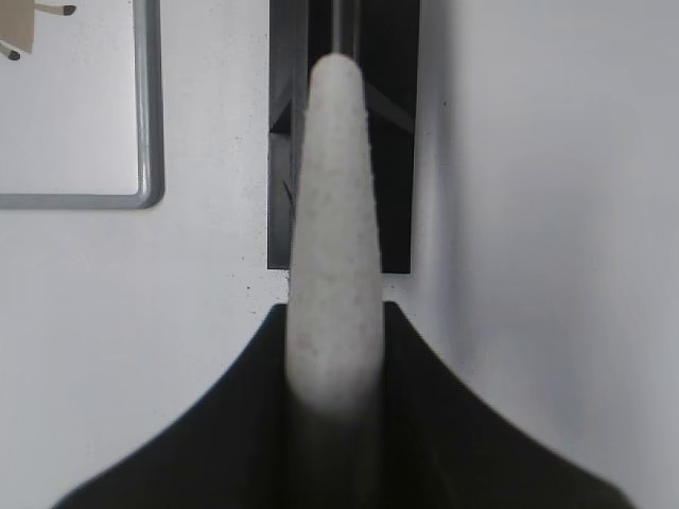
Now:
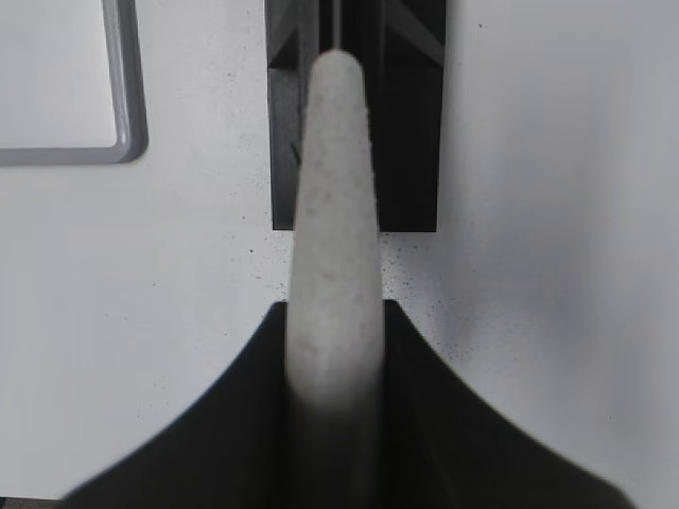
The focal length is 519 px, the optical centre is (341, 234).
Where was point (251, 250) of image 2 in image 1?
[248, 287]
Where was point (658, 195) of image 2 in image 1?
[599, 246]
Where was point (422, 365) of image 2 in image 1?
on the gripper
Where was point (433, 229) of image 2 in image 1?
[407, 271]
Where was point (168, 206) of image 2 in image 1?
[177, 247]
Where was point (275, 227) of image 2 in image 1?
[270, 266]
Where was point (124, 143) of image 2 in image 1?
[144, 191]
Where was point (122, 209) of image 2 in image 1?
[137, 249]
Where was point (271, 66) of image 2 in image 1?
[271, 131]
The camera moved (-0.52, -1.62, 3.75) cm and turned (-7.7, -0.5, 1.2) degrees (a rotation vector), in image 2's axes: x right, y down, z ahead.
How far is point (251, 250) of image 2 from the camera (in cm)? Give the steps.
Match in image 1: (248, 287)
Lens distortion: small
Without the rotation = (248, 287) rotated by (7.7, 0.5, -1.2) degrees = (254, 219)
Shift in y = 219 - 250 = -31 px
Pixels from centre = 219 - 234 = -15 px
Depth = (focal length * move down - pixels from centre * move ahead) / shift = (519 * (-1.62) - (-15) * 3.75) / (-31) = (-840.78 - (-56.25)) / (-31) = -784.53 / (-31) = 25.3 cm
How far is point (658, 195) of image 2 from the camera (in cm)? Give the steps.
Match in image 1: (599, 246)
Lens distortion: small
Without the rotation = (599, 246) rotated by (7.7, 0.5, -1.2) degrees = (606, 170)
Shift in x = 606 - 658 = -52 px
Pixels from centre = 606 - 341 = 265 px
Depth = (focal length * move right - pixels from centre * move ahead) / shift = (519 * (-0.52) - 265 * 3.75) / (-52) = (-269.88 - 993.75) / (-52) = -1263.63 / (-52) = 24.3 cm
